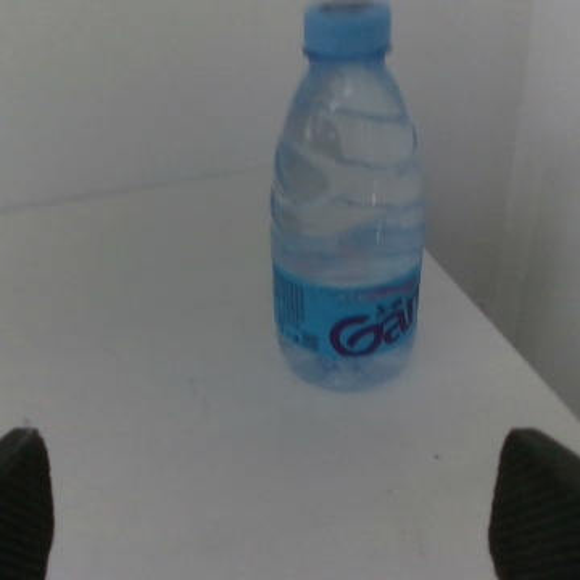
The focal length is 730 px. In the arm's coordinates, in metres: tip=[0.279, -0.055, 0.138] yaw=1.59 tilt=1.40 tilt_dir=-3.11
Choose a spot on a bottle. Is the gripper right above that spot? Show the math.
Bottle: pixel (350, 203)
Spot straight below the gripper: below the image
Offset right in the image ≈ 0.037 m
Offset up in the image ≈ 0.170 m
Image right, in the arm's axes = (cos(yaw), sin(yaw)) = (cos(1.59), sin(1.59)) = (-0.019, 1.000)
Image up, in the arm's axes = (-sin(yaw), cos(yaw)) = (-1.000, -0.019)
Move = offset right × image right + offset up × image up = 0.037 × (-0.019, 1.000) + 0.170 × (-1.000, -0.019) = (-0.171, 0.034) m
New position = tip + move = (0.279, -0.055) + (-0.171, 0.034) = (0.108, -0.021) m
Distance to move = √((-0.171)² + 0.034²) = 0.174 m
Lined up (within 0.02 m)? 0.174 ≥ 0.02, so no
